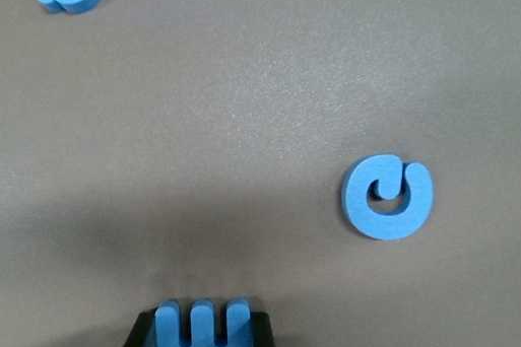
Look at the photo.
Looking at the picture, what's the actual width of the curled blue letter located at 382,172? (Unit: cm) A rough figure will do. -> 3 centimetres
From where this photo was taken, how far away is the curled blue letter located at 382,172? (Unit: cm) A rough figure will do. -> 14 centimetres
